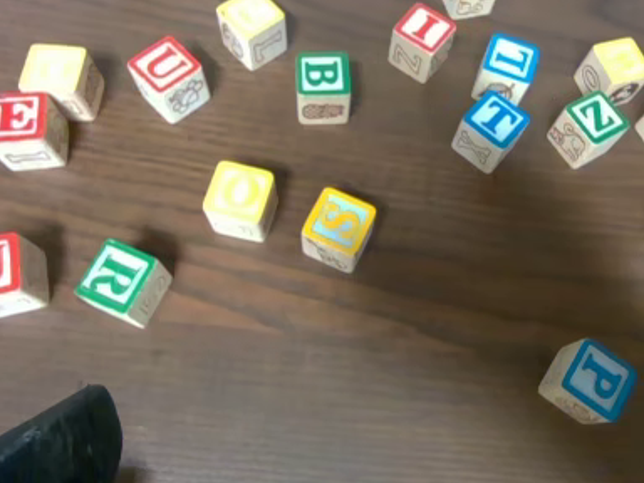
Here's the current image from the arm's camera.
**Question:** Distance of the spot at column 212, row 445 from camera < 5 in?
**Answer:** no

**Question:** how far away is the spot at column 51, row 453 from the camera in this shot
Roughly is fine. Use a full sentence.
**Answer:** From where the picture was taken, the spot at column 51, row 453 is about 3 in away.

**Question:** farther from camera: the spot at column 153, row 472 or the spot at column 148, row 0? Use a full sentence.
**Answer:** Given the spot at column 153, row 472 and the spot at column 148, row 0, the farther one from the lens is the spot at column 148, row 0.

**Question:** Taking depth into account, what's the distance between the spot at column 101, row 106 and the spot at column 540, row 20? Roughly is fine. Use a full sentence.
**Answer:** The distance from the spot at column 101, row 106 to the spot at column 540, row 20 is 12 in.

**Question:** How far from the camera would you say the spot at column 477, row 284 is? Roughly is fine. Use a full sentence.
**Answer:** The distance between the lens and the spot at column 477, row 284 is 12 in.

